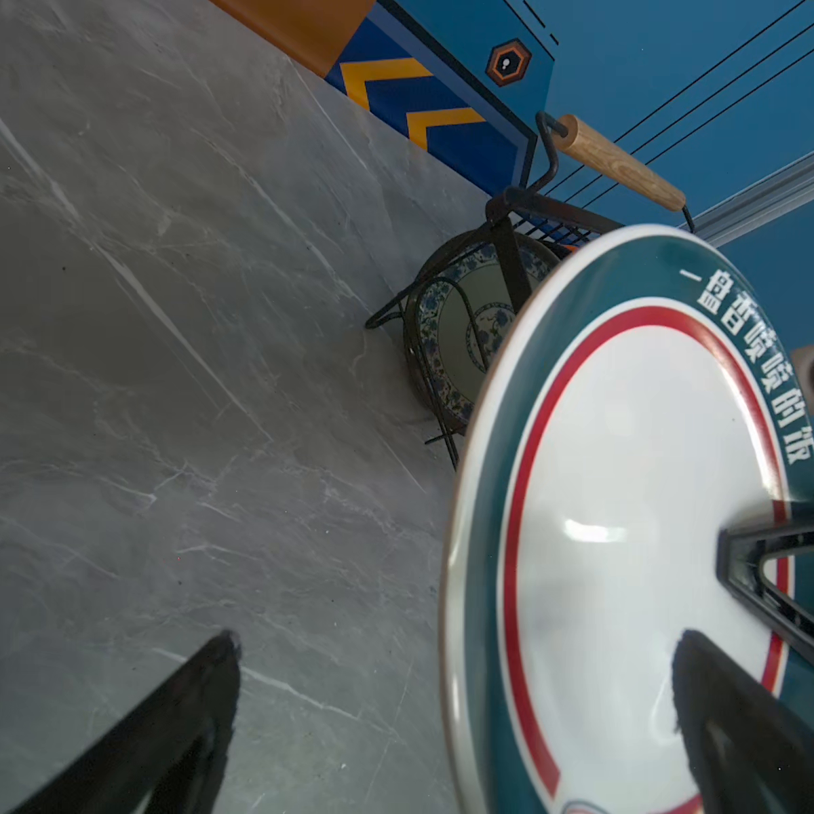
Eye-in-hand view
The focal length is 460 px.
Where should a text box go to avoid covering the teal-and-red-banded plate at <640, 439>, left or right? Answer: left
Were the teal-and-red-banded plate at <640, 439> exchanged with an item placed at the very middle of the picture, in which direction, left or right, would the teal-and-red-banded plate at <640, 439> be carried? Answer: left
